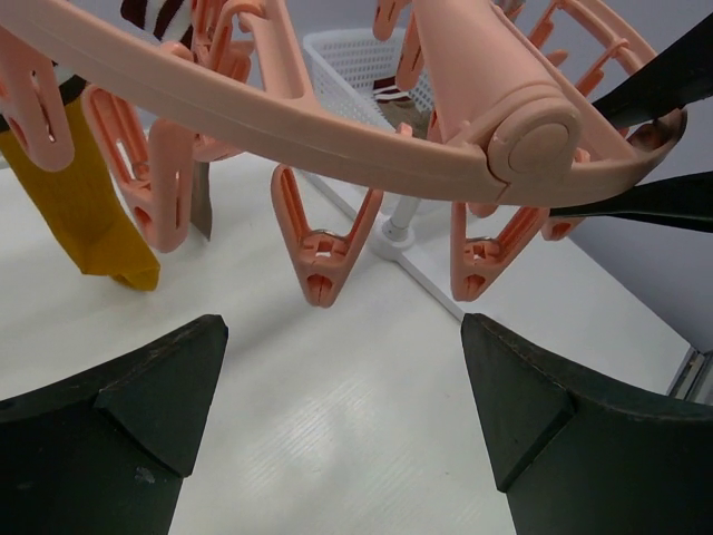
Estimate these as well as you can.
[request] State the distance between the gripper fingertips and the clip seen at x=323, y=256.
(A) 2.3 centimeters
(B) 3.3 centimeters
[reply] (A) 2.3 centimeters
